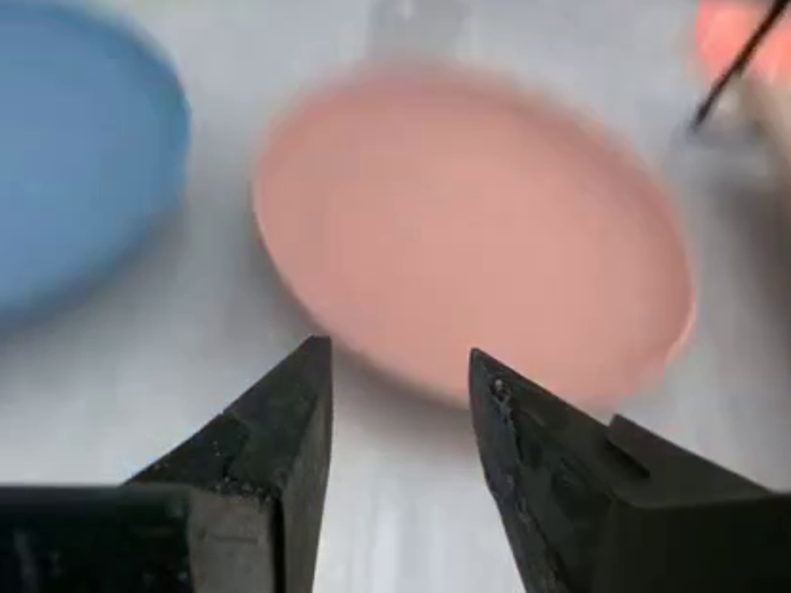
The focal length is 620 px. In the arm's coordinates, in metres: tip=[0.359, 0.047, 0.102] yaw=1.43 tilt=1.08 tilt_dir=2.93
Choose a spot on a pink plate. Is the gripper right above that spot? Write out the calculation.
Pink plate: pixel (467, 227)
Going straight down, the gripper lands at: (318, 542)
Gap right in the image ~ 0.066 m
Gap up in the image ~ 0.140 m
Image right, in the arm's axes = (cos(yaw), sin(yaw)) = (cos(1.43), sin(1.43)) = (0.140, 0.990)
Image up, in the arm's axes = (-sin(yaw), cos(yaw)) = (-0.990, 0.140)
Move = gap right * image right + gap up * image up = 0.066 * (0.140, 0.990) + 0.140 * (-0.990, 0.140) = (-0.129, 0.085) m
New position = tip + move = (0.359, 0.047) + (-0.129, 0.085) = (0.230, 0.132) m
Distance to move = sqrt((-0.129)**2 + 0.085**2) = 0.154 m
Lined up (within 0.02 m)? 0.154 >= 0.02, so no
